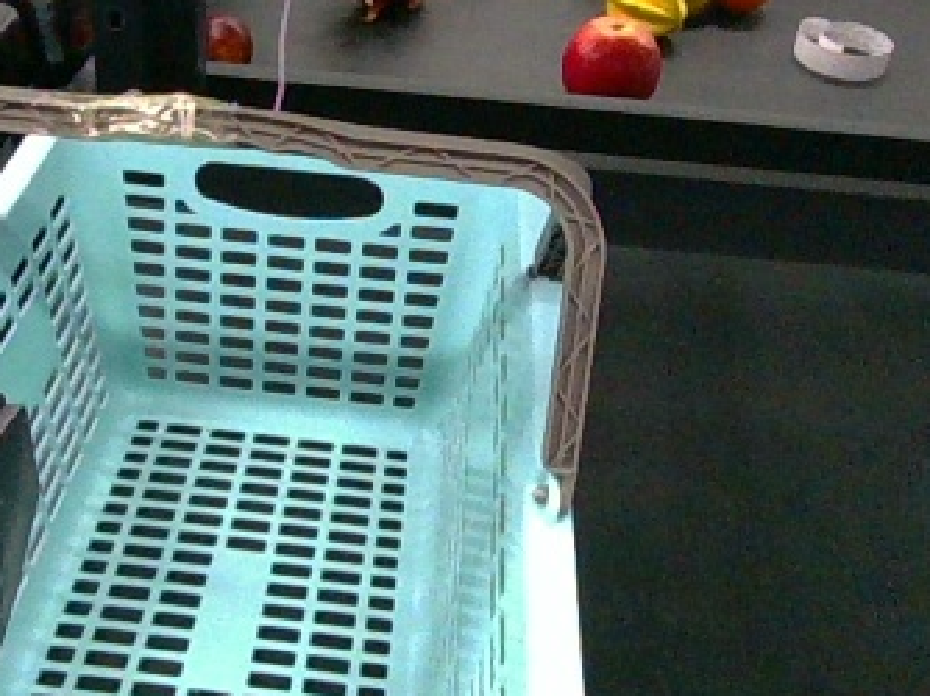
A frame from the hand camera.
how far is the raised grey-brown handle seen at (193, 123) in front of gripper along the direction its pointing 0.289 m
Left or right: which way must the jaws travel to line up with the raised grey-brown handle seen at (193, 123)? Left
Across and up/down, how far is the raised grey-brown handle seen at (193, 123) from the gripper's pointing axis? Left 0.072 m, then down 0.096 m
